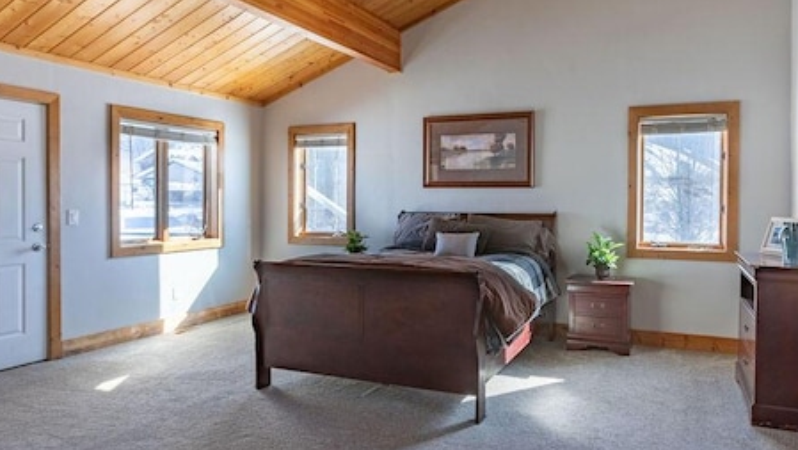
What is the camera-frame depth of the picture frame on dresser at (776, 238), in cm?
415.2
